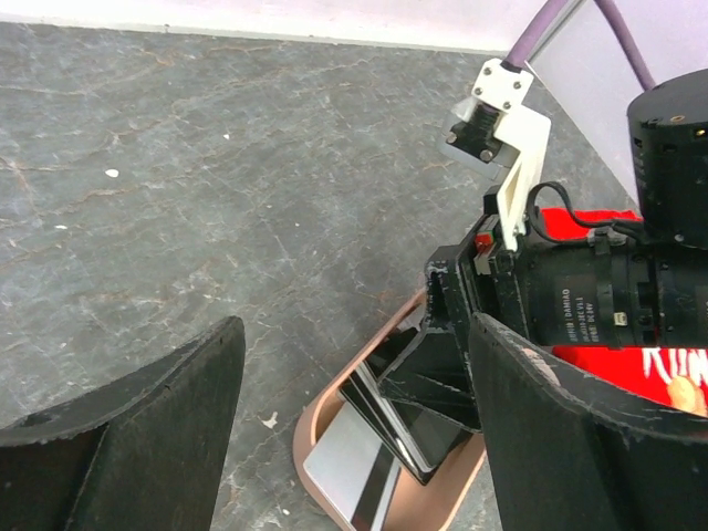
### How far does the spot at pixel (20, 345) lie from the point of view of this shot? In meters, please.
0.260

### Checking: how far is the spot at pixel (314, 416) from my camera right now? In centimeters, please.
26.6

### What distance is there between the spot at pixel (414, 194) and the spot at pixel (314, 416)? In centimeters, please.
26.2

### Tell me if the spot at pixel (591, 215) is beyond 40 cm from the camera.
Yes.

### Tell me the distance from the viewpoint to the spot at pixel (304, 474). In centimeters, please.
23.6

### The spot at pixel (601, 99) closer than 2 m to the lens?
Yes.

